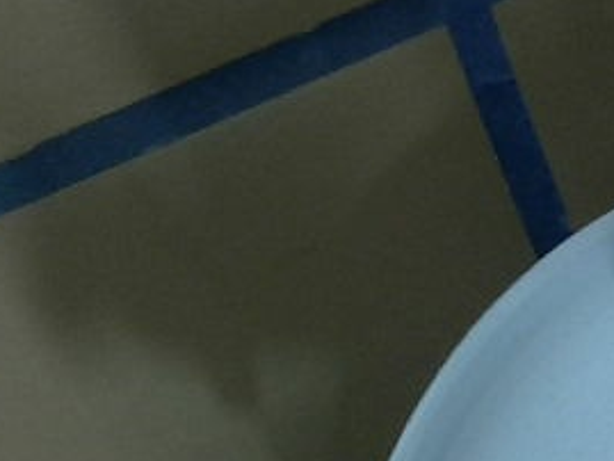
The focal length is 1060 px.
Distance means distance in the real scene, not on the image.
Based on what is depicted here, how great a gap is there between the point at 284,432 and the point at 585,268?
78 millimetres

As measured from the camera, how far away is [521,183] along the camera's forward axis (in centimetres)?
22.2

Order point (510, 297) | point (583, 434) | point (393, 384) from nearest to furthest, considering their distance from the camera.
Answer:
point (510, 297) → point (583, 434) → point (393, 384)

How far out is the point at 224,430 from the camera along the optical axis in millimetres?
226

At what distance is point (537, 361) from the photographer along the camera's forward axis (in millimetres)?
192

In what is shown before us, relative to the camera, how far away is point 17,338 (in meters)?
0.220

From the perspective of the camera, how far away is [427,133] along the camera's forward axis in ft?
0.724

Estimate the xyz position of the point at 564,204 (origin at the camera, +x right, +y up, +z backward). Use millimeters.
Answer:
(55, 6, -224)

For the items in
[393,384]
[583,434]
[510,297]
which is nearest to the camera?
[510,297]

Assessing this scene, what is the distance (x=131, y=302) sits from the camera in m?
0.221

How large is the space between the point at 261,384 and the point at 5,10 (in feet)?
0.290

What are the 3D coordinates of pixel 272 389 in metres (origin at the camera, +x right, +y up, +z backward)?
(-0.007, -0.034, -0.225)

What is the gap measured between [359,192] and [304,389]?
43mm

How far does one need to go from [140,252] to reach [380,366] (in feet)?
0.180

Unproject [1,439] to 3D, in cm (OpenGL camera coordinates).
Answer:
(-6.2, -4.3, -22.3)

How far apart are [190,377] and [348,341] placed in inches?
1.32

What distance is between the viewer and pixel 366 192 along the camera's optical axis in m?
0.221

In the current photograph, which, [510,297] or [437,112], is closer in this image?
[510,297]

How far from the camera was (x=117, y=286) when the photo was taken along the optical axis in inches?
8.68

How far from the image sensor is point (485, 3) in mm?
217

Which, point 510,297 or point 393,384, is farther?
point 393,384

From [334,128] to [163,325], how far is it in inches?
2.10
